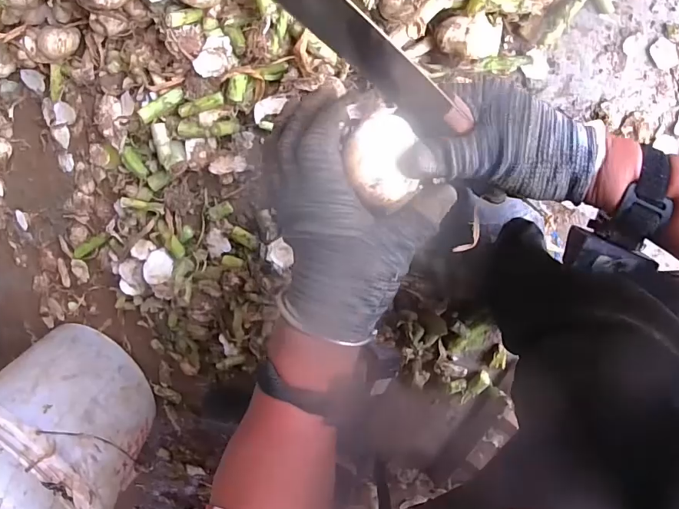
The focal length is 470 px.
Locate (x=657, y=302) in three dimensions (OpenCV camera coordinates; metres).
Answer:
(0.147, 0.023, 0.183)

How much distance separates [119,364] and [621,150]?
0.64 m

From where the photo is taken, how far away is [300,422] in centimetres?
29.4

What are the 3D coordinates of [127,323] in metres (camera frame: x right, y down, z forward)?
(-0.306, 0.097, 0.623)

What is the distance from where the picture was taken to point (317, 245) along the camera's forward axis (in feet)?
0.94

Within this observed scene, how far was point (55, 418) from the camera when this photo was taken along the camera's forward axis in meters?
0.46

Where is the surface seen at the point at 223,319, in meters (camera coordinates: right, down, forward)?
(-0.142, 0.078, 0.557)

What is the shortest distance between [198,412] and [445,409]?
36.6 cm

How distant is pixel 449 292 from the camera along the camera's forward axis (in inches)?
20.95

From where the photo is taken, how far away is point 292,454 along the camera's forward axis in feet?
0.97

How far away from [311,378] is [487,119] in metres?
0.20

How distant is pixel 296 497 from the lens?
298mm

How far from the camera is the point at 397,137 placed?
11.09 inches

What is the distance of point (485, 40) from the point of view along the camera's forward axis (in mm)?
407

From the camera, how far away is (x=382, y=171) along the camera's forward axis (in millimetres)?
277
